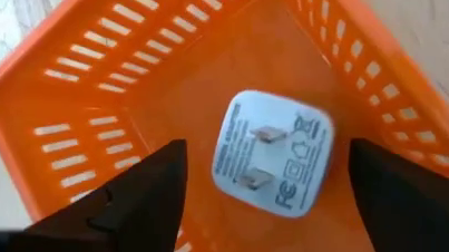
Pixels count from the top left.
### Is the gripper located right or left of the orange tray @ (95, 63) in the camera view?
right

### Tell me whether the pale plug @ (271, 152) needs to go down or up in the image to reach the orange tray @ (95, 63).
up

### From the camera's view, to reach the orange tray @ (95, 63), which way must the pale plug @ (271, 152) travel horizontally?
left

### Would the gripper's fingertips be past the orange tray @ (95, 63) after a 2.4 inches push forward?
yes

